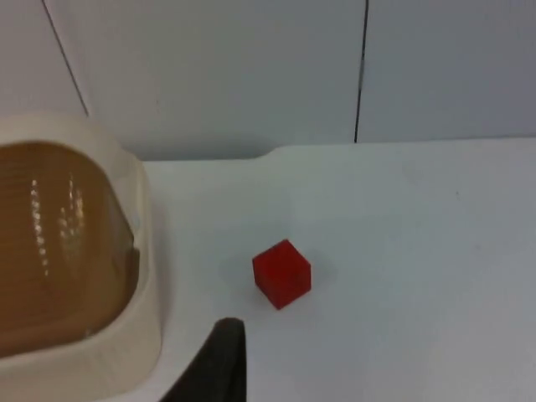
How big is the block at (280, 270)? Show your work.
Real size: about 6.6 cm
Edges: (267, 250), (297, 297)
Size in the image = sqrt((297 - 267)^2 + (297 - 250)^2) = 56 px
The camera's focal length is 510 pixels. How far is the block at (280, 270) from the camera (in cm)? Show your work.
Depth = focal length * real size / size in the image = 510 * 6.6 / 56 = 60.1 cm
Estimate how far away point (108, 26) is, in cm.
65.5
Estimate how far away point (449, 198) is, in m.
0.691
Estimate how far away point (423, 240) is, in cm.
64.6
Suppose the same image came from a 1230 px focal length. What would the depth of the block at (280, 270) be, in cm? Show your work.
Depth = focal length * real size / size in the image = 1230 * 6.6 / 56 = 145.0 cm
